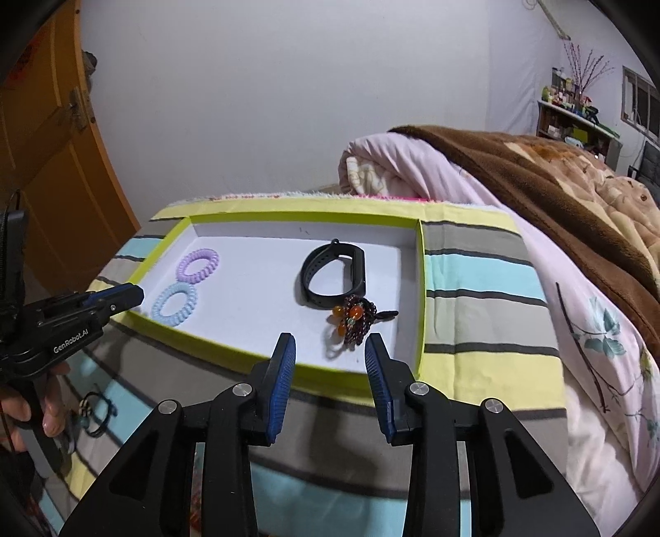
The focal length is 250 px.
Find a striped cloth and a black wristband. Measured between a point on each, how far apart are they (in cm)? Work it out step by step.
Striped cloth: pixel (331, 476), depth ≈ 11.5 cm
Black wristband: pixel (321, 256), depth ≈ 22.5 cm
Offset in the image plane ≈ 13.5 cm
Depth offset = 22.5 - 11.5 = 11.0 cm
Total distance = sqrt(offset in the image plane^2 + depth offset^2) = sqrt(13.5^2 + 11.0^2) = 17.4 cm
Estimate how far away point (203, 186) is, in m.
1.110
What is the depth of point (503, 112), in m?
1.172
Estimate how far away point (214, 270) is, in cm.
25.2
